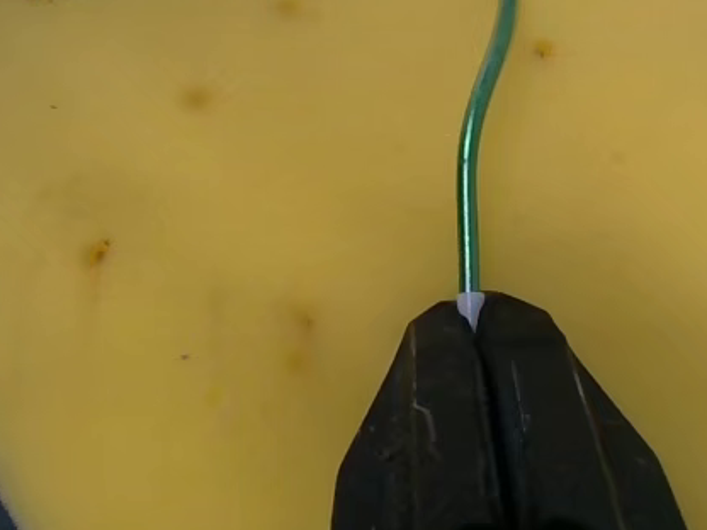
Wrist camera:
Checking: how far is the spot at 587,396 from my camera right now? 70 millimeters.
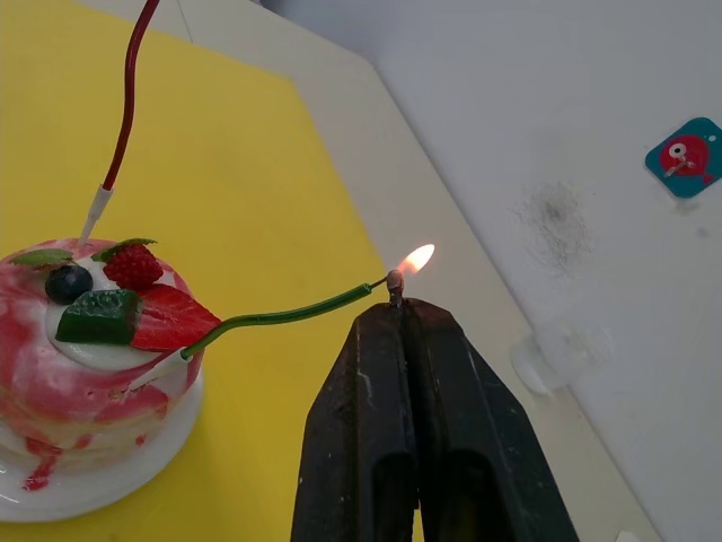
Checking: how far is the match at 395,289 from my camera right now? 98 millimeters.
